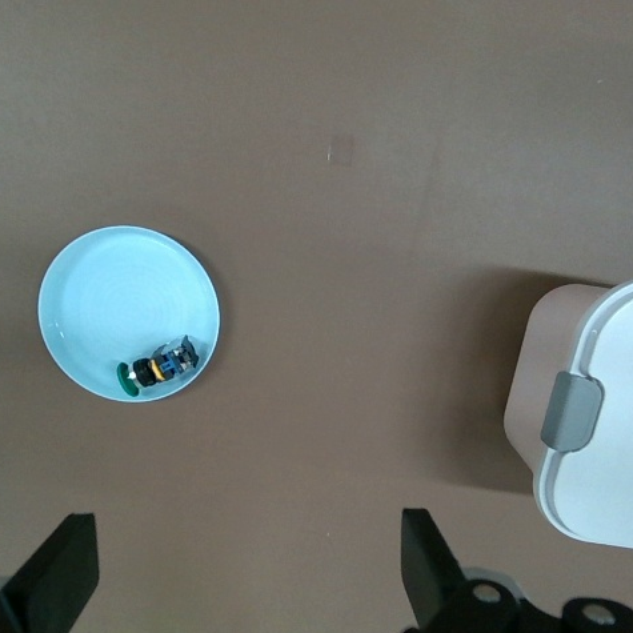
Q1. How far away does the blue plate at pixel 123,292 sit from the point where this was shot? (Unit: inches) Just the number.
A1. 21.2

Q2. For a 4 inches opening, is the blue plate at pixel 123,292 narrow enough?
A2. no

